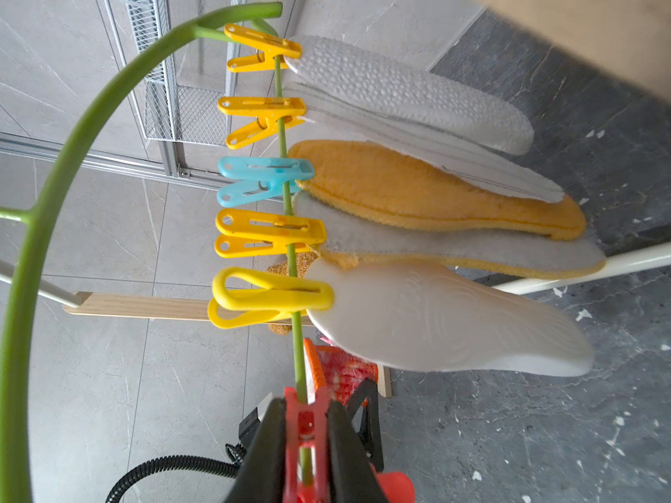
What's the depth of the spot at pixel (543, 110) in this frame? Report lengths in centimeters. 30.6 centimetres
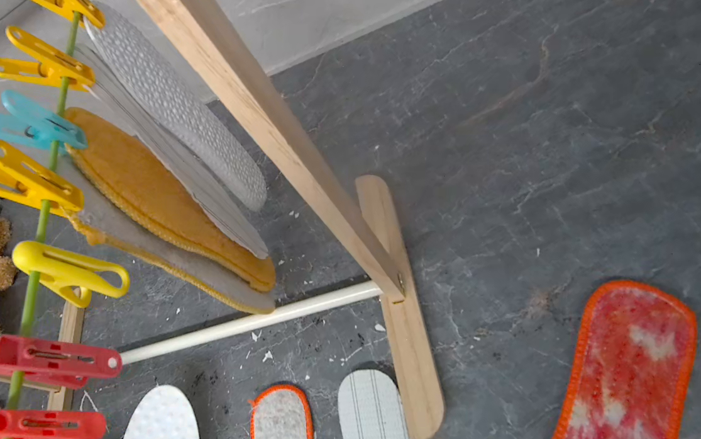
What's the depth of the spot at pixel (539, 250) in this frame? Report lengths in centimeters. 35.8 centimetres
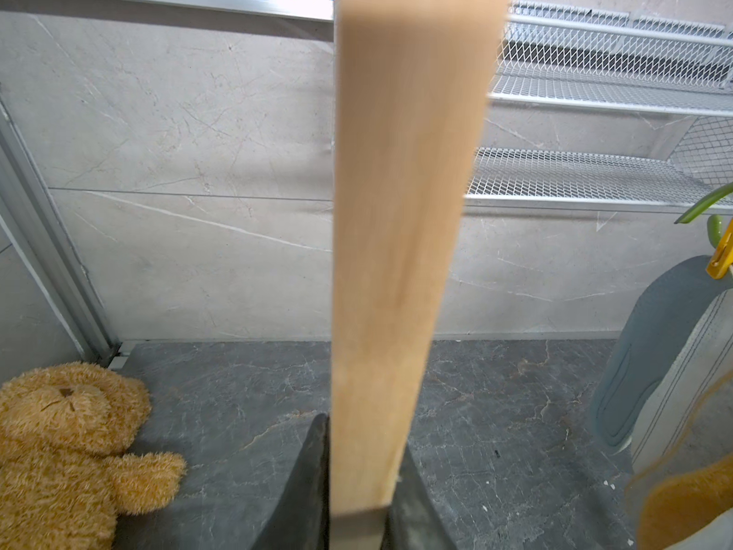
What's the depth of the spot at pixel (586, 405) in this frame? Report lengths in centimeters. 47.0 centimetres
